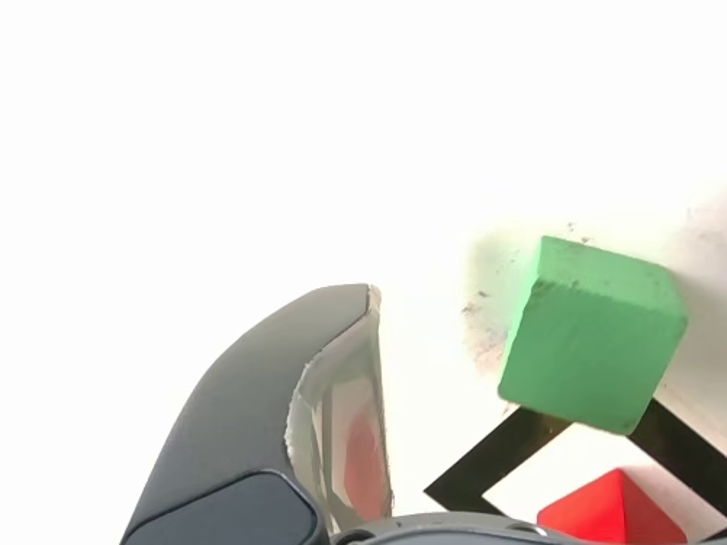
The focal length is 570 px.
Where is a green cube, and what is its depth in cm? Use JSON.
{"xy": [598, 328], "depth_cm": 14.9}
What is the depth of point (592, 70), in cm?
15.8
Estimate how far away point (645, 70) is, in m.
0.15
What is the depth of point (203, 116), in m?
0.20
